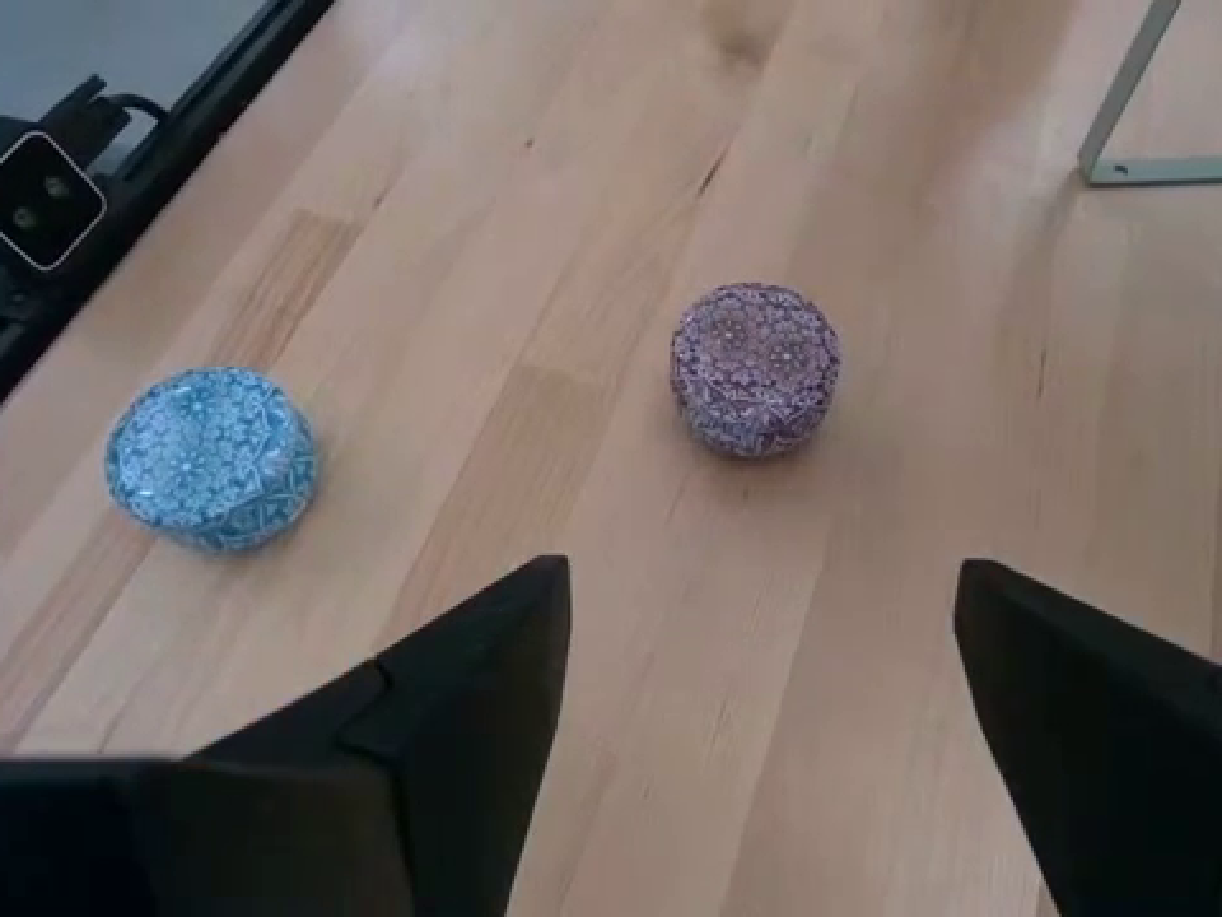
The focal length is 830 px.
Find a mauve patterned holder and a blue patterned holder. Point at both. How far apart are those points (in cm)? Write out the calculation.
Mauve patterned holder: at (752, 370), depth ≈ 29.3 cm
Blue patterned holder: at (207, 454), depth ≈ 27.0 cm
Gap across the image ≈ 18.3 cm
Depth gap = 29.3 − 27.0 = 2.3 cm
Distance = √(gap across the image² + depth gap²) = √(18.3² + 2.3²) = 18.4 cm
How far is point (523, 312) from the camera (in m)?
0.348
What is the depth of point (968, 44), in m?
0.428
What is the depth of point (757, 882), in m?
0.254
